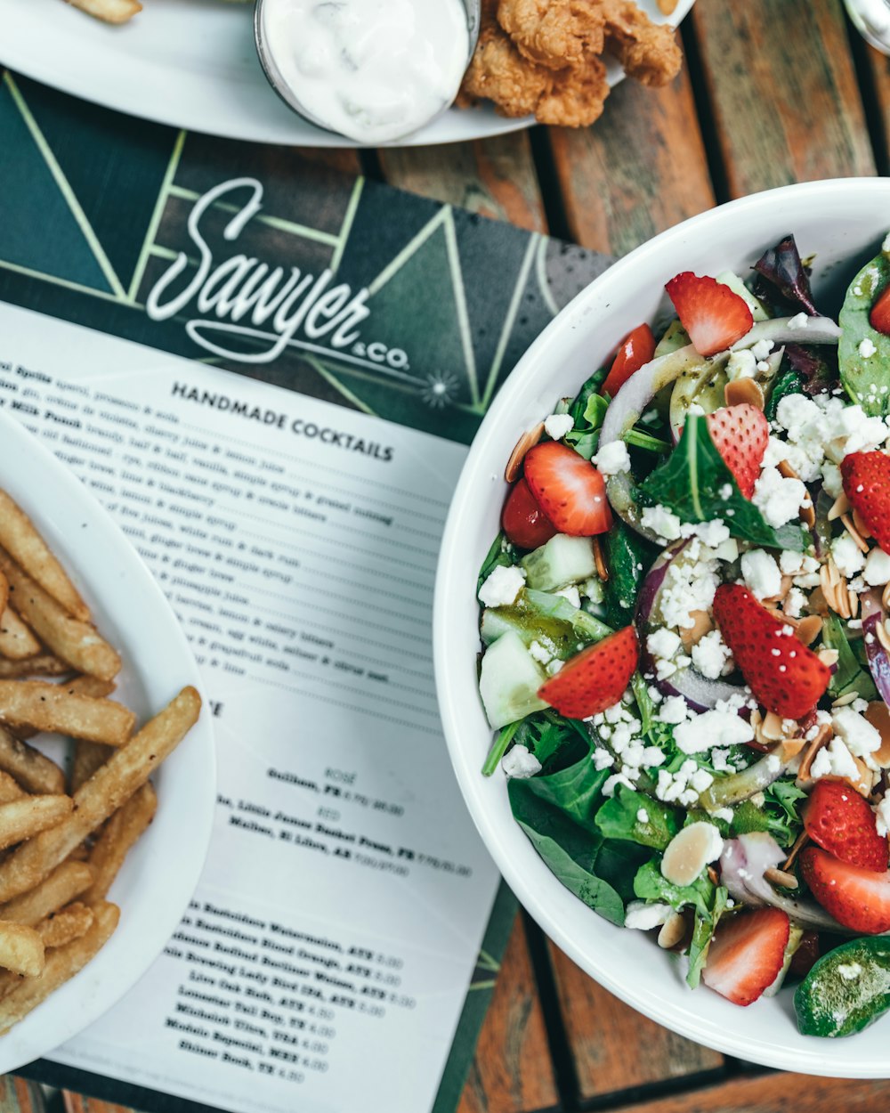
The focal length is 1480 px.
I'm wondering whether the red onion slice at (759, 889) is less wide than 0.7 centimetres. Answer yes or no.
no
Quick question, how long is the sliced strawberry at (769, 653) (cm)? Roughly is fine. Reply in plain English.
The length of the sliced strawberry at (769, 653) is about 4 centimetres.
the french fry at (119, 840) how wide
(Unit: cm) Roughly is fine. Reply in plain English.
For the french fry at (119, 840), the width is 1 centimetre.
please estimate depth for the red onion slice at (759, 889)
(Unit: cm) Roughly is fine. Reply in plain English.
The red onion slice at (759, 889) lies at roughly 41 centimetres from the camera.
